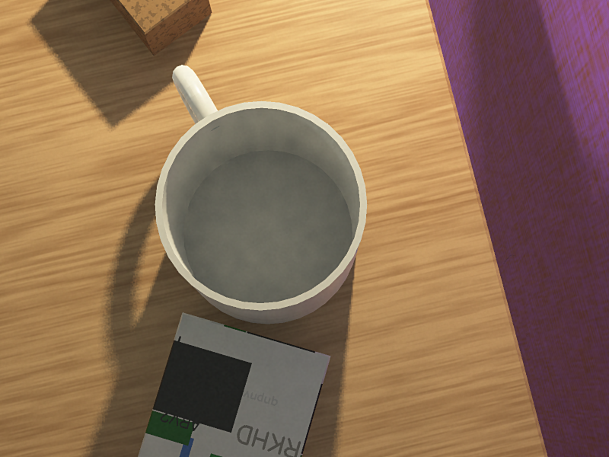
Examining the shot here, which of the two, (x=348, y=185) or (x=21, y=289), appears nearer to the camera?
(x=348, y=185)

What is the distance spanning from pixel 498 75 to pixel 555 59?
0.140m

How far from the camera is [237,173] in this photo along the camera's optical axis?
0.580 m

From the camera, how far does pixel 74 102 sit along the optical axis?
590 mm

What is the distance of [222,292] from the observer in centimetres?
57.1

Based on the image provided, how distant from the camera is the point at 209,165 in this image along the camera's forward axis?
56.5 cm

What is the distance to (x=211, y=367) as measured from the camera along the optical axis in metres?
0.541

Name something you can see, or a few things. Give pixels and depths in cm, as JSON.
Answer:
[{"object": "mug", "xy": [259, 206], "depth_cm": 57.7}]

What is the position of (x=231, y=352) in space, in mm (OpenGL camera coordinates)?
(-34, -59, -542)

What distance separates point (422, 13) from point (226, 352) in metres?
0.204

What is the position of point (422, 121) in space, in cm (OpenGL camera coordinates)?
(6.1, 5.5, -58.8)

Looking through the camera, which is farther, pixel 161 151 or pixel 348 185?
pixel 161 151

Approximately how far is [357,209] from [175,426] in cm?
13.4

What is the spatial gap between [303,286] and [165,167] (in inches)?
4.42

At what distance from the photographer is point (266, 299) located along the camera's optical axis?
0.570 m

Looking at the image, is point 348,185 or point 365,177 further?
point 365,177

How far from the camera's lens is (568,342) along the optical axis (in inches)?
29.14

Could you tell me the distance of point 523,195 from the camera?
0.770 m
